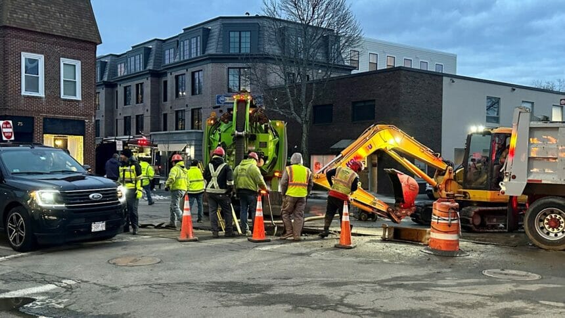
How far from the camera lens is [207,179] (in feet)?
37.2

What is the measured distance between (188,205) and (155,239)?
115 cm

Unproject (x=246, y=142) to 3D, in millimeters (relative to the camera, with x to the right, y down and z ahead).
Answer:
(-1012, -455, 14289)

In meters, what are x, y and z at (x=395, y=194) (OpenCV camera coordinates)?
(3.17, 0.98, 14.14)

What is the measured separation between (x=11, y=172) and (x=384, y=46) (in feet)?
149

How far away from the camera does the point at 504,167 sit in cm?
1085

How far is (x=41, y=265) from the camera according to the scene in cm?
822

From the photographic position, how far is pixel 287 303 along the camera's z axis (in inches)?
239

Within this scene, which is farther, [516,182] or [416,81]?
[416,81]

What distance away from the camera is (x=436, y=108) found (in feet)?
92.1

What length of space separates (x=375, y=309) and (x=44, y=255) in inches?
246

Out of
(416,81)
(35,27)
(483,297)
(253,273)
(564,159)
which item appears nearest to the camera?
(483,297)

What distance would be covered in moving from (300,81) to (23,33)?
14.8 m

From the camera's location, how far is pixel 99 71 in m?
55.4

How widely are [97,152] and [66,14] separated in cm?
1268

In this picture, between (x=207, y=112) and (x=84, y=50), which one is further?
(x=207, y=112)

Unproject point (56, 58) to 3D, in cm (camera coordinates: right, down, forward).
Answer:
(-1045, -466, 2334)

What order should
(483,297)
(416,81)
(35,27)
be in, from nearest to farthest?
(483,297) < (35,27) < (416,81)

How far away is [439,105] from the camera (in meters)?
28.1

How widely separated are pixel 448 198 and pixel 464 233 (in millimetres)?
3274

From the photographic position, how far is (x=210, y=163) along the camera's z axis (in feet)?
37.0

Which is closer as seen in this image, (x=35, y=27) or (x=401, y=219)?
(x=401, y=219)

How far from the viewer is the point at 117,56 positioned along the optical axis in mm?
54781
